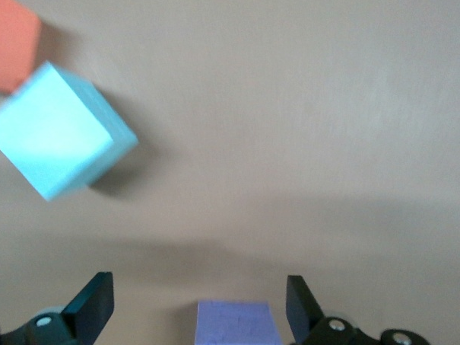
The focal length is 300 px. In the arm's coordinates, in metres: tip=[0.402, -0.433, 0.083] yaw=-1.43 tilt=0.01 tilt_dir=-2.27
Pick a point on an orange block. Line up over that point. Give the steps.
Orange block: at (6, 27)
Going straight down, the gripper lands at: (206, 241)
Error right in the image ≈ -0.131 m
Error up in the image ≈ 0.164 m
Image right, in the arm's axes = (cos(yaw), sin(yaw)) = (cos(-1.43), sin(-1.43)) = (0.140, -0.990)
Image up, in the arm's axes = (-sin(yaw), cos(yaw)) = (0.990, 0.140)
Move = error right * image right + error up * image up = -0.131 * (0.140, -0.990) + 0.164 * (0.990, 0.140) = (0.144, 0.153) m
Goal = tip + move = (0.402, -0.433) + (0.144, 0.153) = (0.546, -0.280) m
Length of the move = sqrt(0.144^2 + 0.153^2) = 0.210 m
Lined up already (within 0.02 m)? 0.210 >= 0.02, so no
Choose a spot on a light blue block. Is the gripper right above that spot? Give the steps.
Light blue block: at (233, 329)
Going straight down, the gripper lands at: (206, 241)
Error right in the image ≈ 0.020 m
Error up in the image ≈ -0.057 m
Image right, in the arm's axes = (cos(yaw), sin(yaw)) = (cos(-1.43), sin(-1.43)) = (0.140, -0.990)
Image up, in the arm's axes = (-sin(yaw), cos(yaw)) = (0.990, 0.140)
Move = error right * image right + error up * image up = 0.020 * (0.140, -0.990) + (-0.057) * (0.990, 0.140) = (-0.054, -0.028) m
Goal = tip + move = (0.402, -0.433) + (-0.054, -0.028) = (0.348, -0.461) m
Length of the move = sqrt((-0.054)^2 + (-0.028)^2) = 0.061 m
Lined up (within 0.02 m)? 0.061 >= 0.02, so no
